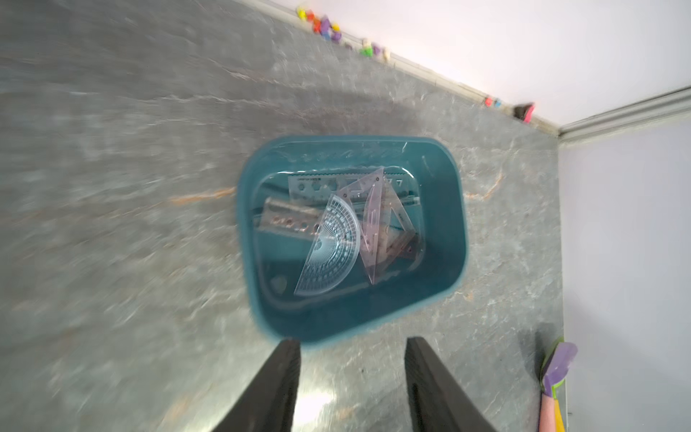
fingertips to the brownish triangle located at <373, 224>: 0.217 metres
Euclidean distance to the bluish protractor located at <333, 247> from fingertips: 0.186 metres
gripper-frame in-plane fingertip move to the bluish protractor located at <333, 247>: 0.016 metres to the left / 0.072 metres down
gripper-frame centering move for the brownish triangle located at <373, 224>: 0.033 metres to the right / 0.062 metres down
